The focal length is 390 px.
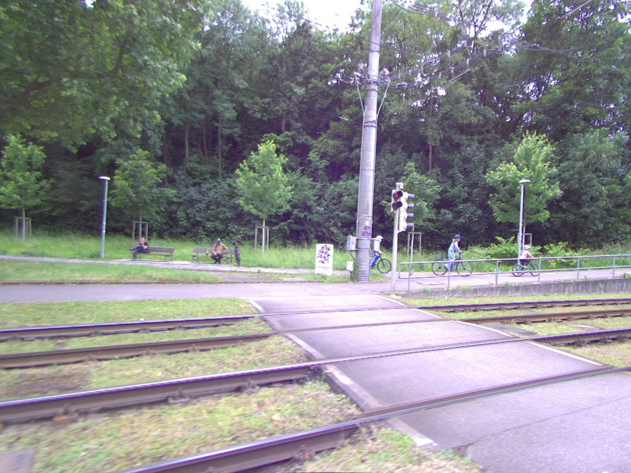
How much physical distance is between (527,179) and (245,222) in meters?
20.8

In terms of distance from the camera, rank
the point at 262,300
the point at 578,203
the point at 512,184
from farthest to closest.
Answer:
the point at 578,203 → the point at 512,184 → the point at 262,300

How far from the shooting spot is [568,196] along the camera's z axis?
2220 centimetres

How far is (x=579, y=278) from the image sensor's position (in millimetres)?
14373

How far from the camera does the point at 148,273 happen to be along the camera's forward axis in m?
12.0

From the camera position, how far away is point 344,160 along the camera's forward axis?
33.0 m

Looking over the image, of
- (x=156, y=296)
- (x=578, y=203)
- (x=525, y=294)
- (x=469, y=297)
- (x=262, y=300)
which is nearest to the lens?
(x=262, y=300)

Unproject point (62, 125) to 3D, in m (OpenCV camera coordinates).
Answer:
(-9.99, -4.23, 15.80)

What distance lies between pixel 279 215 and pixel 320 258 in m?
18.4

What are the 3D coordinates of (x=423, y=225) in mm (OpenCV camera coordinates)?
(7517, -718, 26606)

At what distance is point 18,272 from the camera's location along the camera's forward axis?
1094 cm

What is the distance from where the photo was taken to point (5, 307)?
23.9 ft

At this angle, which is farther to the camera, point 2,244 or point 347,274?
point 2,244

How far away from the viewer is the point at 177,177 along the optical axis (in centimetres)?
3201

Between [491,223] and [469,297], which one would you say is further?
[491,223]

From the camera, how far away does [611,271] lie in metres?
16.2

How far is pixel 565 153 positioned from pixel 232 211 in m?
23.7

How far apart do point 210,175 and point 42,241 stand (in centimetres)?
1564

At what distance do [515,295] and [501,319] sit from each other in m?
5.04

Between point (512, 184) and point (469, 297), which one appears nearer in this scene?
point (469, 297)

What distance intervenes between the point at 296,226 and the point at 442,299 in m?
20.4

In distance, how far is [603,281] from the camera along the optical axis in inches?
582

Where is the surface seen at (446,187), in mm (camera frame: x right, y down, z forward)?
(8855, -3186, 25936)
